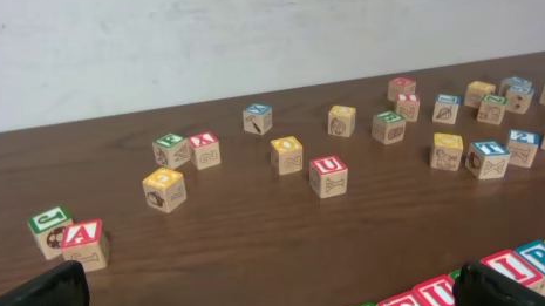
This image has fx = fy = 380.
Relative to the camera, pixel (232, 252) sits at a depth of 0.34 m.
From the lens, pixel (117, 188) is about 0.42 m away.
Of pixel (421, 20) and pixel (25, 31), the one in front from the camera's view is pixel (25, 31).
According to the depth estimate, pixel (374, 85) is 0.66 m from the camera.
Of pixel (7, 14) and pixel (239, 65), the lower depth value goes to pixel (7, 14).
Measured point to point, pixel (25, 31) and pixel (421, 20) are 0.62 m apart.
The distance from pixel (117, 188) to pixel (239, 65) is 0.29 m.
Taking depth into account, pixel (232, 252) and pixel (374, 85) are 0.44 m apart.
